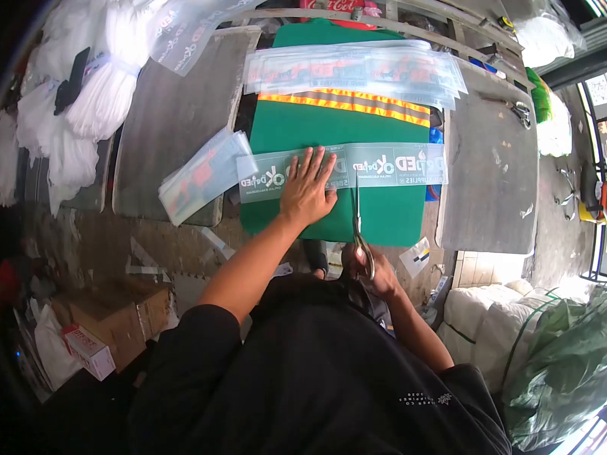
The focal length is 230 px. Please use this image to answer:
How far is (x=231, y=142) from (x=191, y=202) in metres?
0.162

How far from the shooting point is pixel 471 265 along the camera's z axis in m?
1.380

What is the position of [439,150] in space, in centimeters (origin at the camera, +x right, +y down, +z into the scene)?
(31.5, -18.5, 46.1)

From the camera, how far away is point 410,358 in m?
0.296

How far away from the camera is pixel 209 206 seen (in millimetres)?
503

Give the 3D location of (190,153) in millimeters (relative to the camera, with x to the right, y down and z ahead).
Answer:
(-269, -167, 480)

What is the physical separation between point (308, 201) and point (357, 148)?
158 mm

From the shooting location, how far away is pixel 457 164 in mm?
459

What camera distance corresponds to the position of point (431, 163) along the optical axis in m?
0.464

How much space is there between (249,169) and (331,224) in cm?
21.3

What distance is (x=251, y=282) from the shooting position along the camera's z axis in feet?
1.167

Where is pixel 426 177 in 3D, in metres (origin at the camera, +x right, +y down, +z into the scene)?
(0.276, -0.113, 0.467)

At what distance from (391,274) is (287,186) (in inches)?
10.35

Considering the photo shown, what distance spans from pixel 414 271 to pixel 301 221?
1.121 metres

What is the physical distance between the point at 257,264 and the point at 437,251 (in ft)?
4.209

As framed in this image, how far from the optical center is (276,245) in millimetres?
403

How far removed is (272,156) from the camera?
0.484 metres

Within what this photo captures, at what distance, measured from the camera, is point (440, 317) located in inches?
50.68
